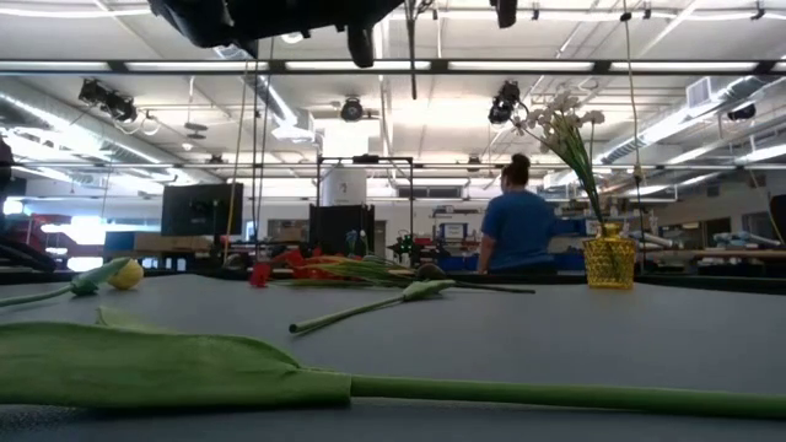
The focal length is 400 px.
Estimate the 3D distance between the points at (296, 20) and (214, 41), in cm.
10.3
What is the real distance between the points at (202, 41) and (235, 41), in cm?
4.0
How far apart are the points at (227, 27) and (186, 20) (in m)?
0.052
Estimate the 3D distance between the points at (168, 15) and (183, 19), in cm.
3.7
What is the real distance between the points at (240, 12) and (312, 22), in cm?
7.8
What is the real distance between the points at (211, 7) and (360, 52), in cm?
17.0
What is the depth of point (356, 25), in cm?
47.1
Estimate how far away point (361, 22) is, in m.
0.468
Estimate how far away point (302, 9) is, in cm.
43.7
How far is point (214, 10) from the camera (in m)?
0.424
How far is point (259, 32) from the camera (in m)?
0.458
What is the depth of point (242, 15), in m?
0.441
